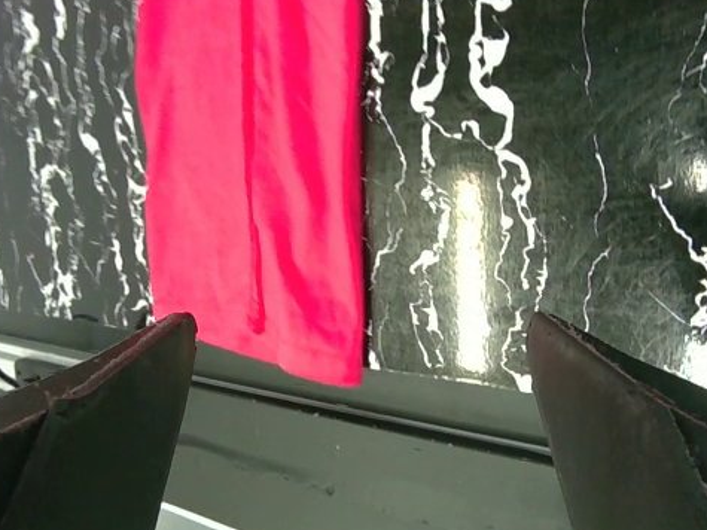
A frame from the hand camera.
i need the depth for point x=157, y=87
475 mm

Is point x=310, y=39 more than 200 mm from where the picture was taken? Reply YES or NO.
YES

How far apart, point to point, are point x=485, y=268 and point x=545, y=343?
221 mm

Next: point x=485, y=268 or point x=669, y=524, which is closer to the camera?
point x=669, y=524

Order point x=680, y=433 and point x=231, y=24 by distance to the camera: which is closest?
point x=680, y=433

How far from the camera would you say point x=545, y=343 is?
134 mm

